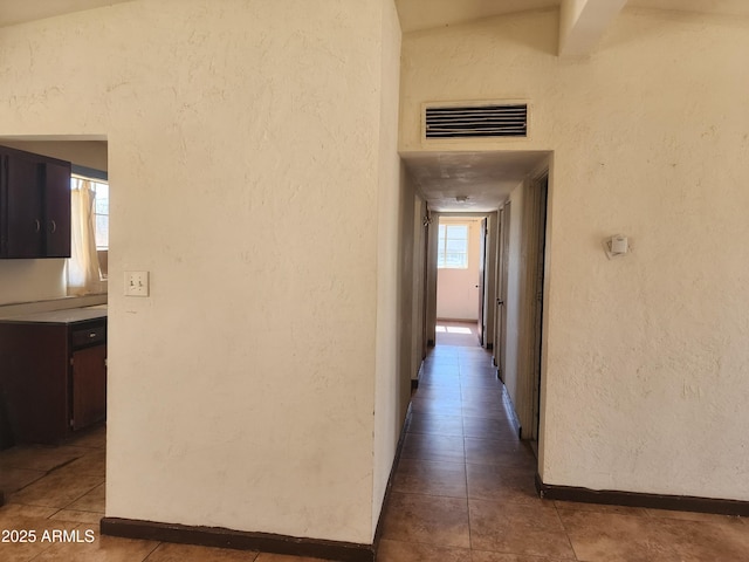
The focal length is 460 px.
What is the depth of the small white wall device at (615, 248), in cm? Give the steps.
Edge pixels: (604, 246), (629, 246)
True size ≈ 13.3 cm
Size in pixels = 629 - 604 = 25 px
Depth = focal length * true size / size in pixels = 460 * 13.3 / 25 = 244.7 cm
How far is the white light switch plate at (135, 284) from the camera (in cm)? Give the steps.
Edge pixels: (137, 271), (137, 296)
True size ≈ 12.1 cm
Size in pixels = 296 - 271 = 25 px
Depth = focal length * true size / size in pixels = 460 * 12.1 / 25 = 222.6 cm
